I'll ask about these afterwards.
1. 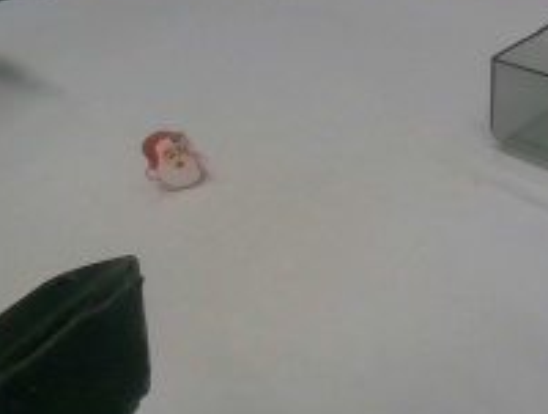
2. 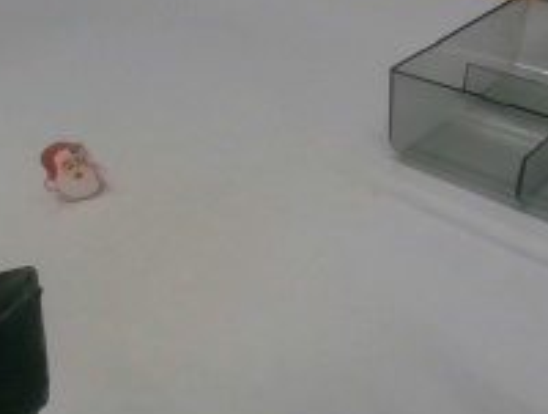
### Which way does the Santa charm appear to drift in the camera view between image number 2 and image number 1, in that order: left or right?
right

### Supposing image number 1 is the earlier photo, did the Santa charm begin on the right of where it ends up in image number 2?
yes

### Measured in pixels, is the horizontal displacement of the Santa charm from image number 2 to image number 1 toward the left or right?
right

